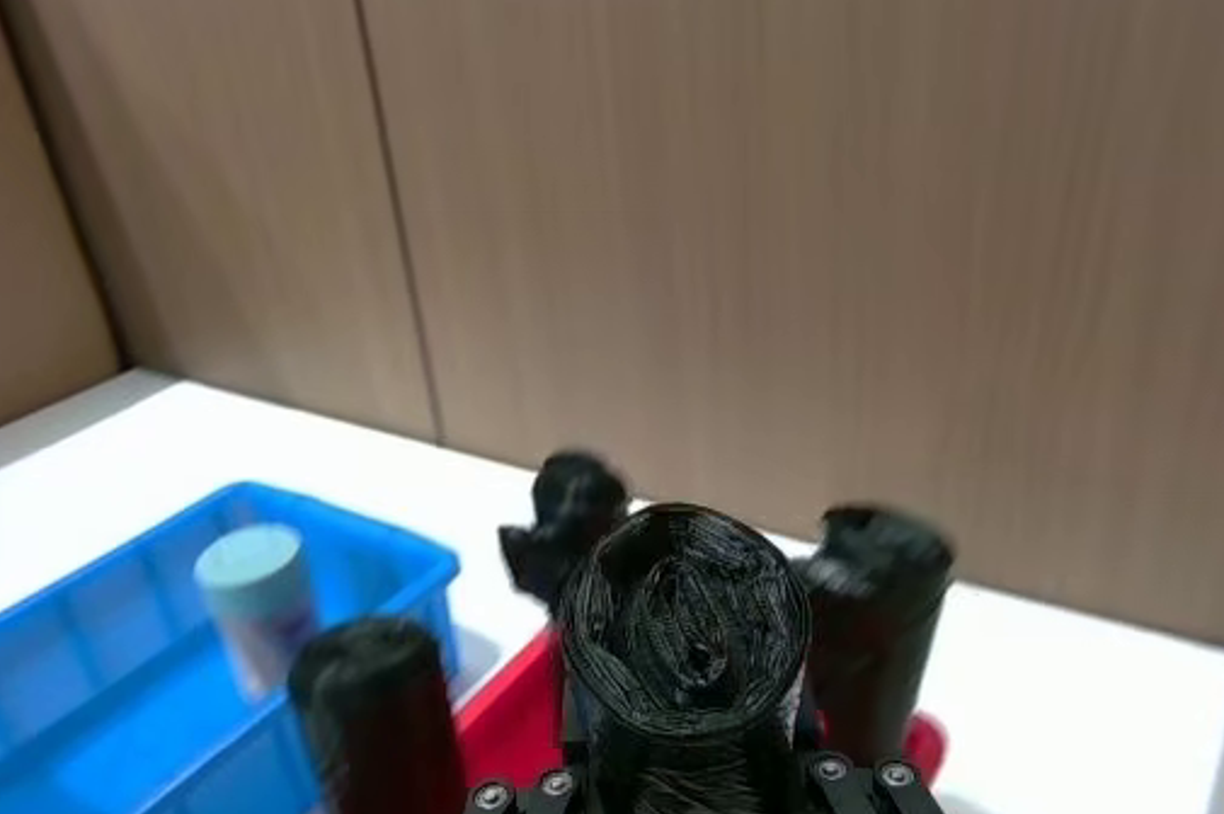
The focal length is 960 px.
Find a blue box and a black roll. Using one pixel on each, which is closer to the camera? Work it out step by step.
Blue box: at (100, 781), depth: about 45.1 cm
Black roll: at (364, 684), depth: about 27.1 cm
Compare the depths: 27.1 < 45.1
Answer: black roll
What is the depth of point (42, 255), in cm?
80.0
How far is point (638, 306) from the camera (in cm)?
57.9
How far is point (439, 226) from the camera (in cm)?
62.8
